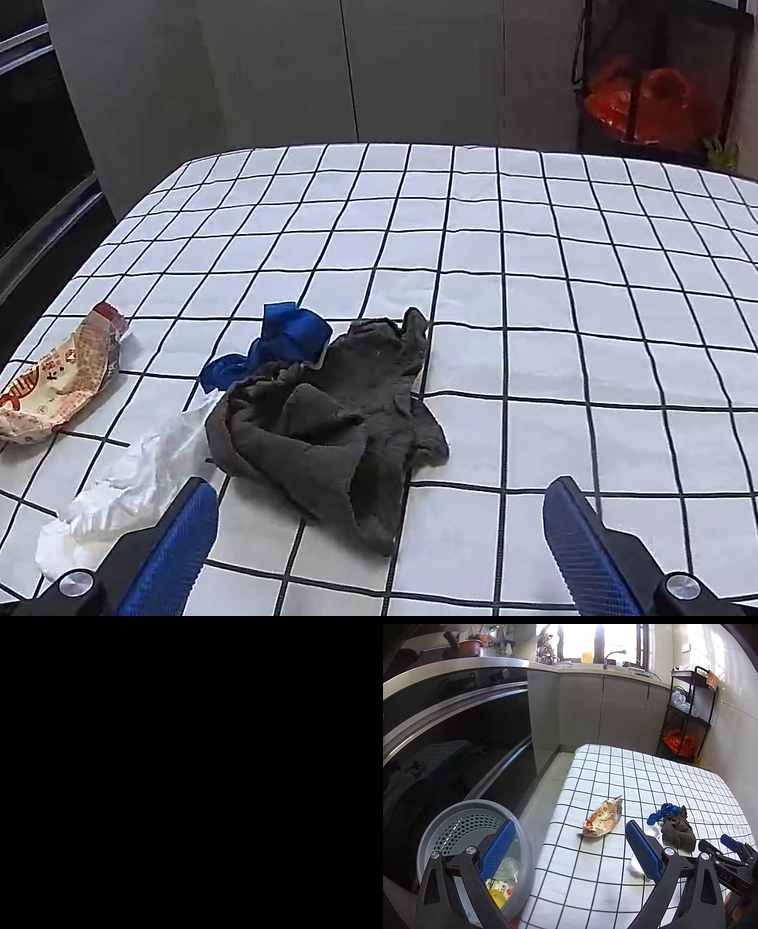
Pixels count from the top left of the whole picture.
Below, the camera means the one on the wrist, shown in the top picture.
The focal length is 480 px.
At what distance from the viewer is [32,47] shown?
0.529m

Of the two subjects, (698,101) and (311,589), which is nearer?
(311,589)

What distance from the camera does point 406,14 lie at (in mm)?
934

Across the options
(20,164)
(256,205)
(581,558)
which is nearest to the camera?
(581,558)

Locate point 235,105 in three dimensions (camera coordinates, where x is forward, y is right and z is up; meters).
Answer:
(1.134, -0.362, 0.529)

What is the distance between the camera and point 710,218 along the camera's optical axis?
0.325 meters

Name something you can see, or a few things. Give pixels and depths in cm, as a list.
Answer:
- table [613, 344]: 23.0 cm

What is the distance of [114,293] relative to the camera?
31.8 centimetres

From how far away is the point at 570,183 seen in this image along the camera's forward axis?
1.214 feet

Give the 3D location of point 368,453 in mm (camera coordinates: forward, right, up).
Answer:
(169, -3, -53)

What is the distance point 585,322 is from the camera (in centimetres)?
24.5

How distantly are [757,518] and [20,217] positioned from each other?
850mm

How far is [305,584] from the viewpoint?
0.153 metres

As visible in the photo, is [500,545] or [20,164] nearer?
[500,545]

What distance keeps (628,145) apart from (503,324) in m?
0.625

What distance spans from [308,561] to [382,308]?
0.145m

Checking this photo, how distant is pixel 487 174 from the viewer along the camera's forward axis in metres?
0.387
